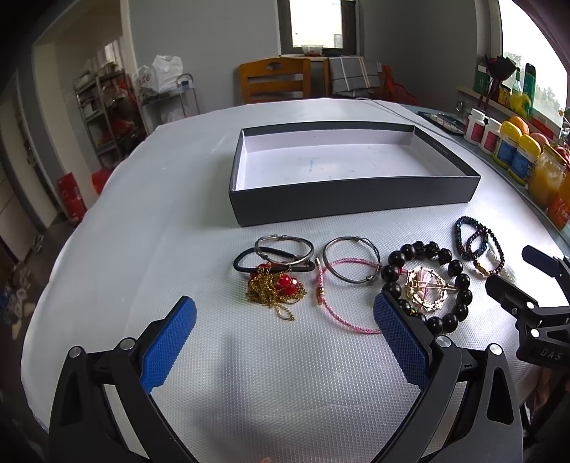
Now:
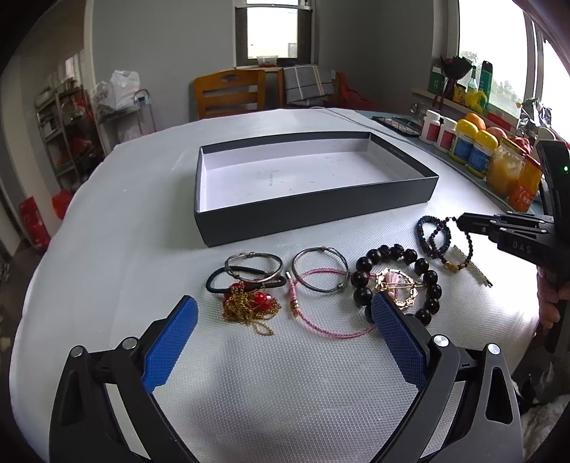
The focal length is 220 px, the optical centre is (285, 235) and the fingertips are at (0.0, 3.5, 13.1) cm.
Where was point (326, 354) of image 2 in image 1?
[344, 347]
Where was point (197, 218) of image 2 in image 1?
[232, 196]
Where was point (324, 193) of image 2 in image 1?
[363, 182]
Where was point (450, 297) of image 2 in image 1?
[480, 305]
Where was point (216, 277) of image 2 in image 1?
[245, 257]
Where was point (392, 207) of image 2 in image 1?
[431, 204]
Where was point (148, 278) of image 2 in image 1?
[176, 254]
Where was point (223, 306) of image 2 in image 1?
[248, 285]
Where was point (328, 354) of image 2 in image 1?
[346, 348]
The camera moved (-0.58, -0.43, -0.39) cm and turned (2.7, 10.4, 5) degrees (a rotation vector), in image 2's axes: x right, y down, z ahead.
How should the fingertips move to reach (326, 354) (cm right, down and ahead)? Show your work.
Match in image 1: (344, 347)
Lens distortion: too large to triangulate
Depth ≈ 12.8 cm
Right of the camera ≈ 2.7 cm
Down from the camera ≈ 7.8 cm
Offset = (right, down, depth) - fingertips = (2.7, 7.8, 12.8) - (0.0, 3.5, 13.1) = (2.7, 4.3, -0.3) cm
Between the fingers? no
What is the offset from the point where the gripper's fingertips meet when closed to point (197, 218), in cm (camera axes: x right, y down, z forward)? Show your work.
Match in image 1: (232, 196)
Lens distortion: too large to triangulate
Depth ≈ 17.0 cm
Right of the camera ≈ -7.2 cm
Down from the camera ≈ -1.4 cm
Offset = (right, down, depth) - fingertips = (-7.2, -1.4, 17.0) - (0.0, 3.5, 13.1) = (-7.2, -4.9, 3.9) cm
Between the fingers? no
